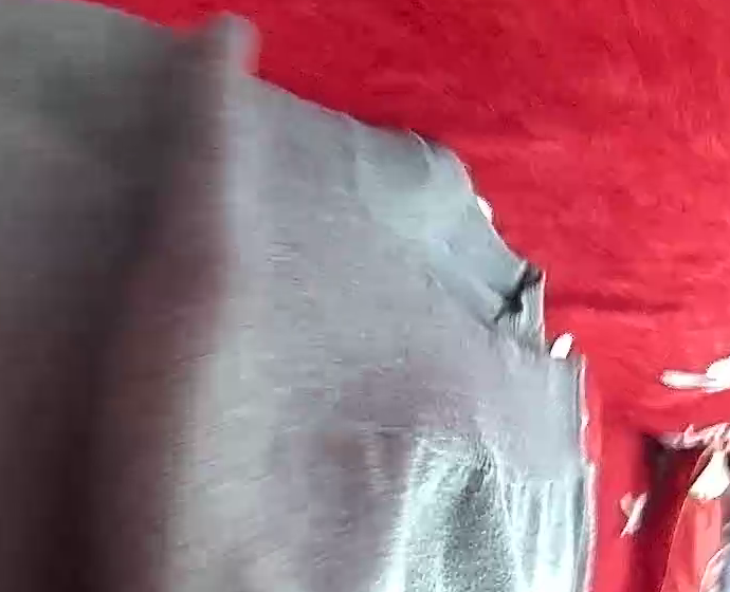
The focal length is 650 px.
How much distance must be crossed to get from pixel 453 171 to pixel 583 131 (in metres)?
0.053

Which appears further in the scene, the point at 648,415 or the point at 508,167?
the point at 648,415

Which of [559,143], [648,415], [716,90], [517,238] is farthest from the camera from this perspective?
[648,415]

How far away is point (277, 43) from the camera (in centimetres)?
19.5

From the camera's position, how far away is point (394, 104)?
0.224 m

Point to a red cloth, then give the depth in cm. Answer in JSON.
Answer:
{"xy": [625, 3], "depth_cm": 16.9}

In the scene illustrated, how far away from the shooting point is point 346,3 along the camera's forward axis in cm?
18.1

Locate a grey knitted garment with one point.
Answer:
(13, 479)

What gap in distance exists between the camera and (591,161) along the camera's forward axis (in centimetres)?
25.2

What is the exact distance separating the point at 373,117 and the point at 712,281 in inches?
9.19

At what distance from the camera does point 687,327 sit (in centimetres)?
42.1

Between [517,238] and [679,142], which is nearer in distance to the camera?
[679,142]

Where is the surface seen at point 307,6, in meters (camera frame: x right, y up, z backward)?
(-0.015, 0.087, -0.180)

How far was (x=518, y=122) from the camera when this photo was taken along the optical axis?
23.3 centimetres

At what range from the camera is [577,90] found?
0.696ft

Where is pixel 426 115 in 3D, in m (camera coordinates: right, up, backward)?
(0.023, 0.066, -0.230)

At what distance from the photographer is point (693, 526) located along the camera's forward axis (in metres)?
0.832

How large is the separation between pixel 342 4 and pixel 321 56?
0.024 m

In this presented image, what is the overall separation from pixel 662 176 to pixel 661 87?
0.199ft
